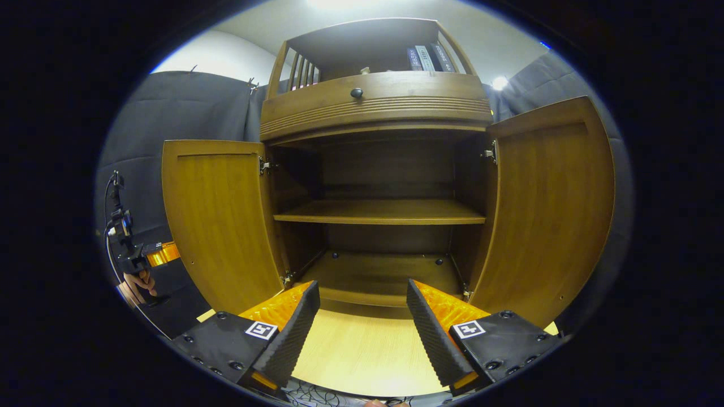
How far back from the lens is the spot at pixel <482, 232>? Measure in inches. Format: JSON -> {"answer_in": 14.2}
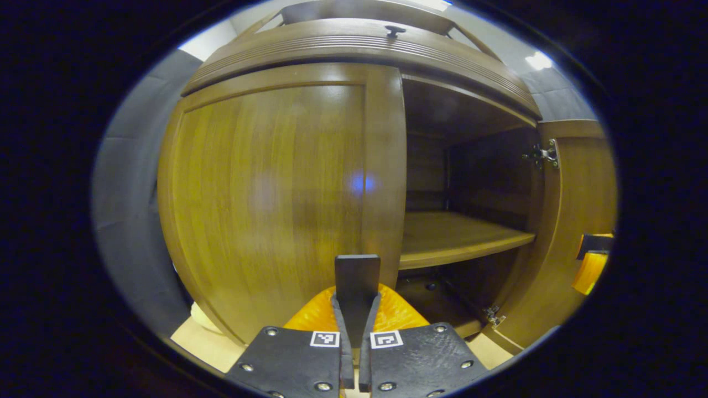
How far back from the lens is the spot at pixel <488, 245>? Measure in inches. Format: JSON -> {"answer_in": 7.6}
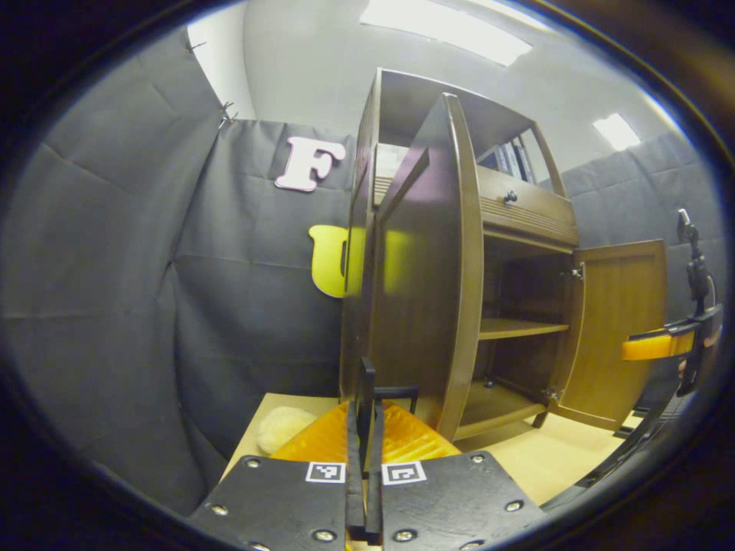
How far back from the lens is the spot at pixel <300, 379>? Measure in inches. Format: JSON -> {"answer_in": 38.9}
